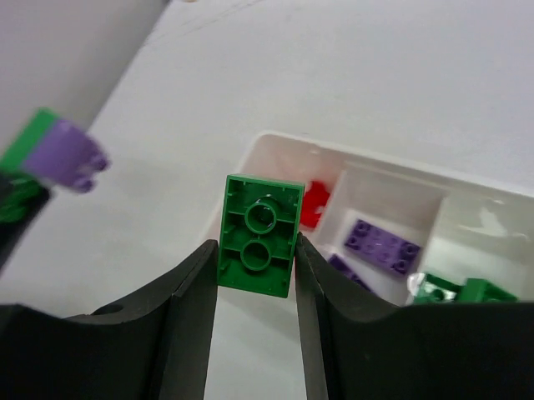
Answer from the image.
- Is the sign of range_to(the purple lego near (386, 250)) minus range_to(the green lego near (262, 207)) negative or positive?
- positive
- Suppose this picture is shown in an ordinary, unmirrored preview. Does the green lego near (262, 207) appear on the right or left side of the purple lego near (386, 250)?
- left
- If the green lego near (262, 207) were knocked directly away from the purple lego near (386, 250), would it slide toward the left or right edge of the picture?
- left
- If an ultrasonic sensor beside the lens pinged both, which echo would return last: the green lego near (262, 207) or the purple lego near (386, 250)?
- the purple lego
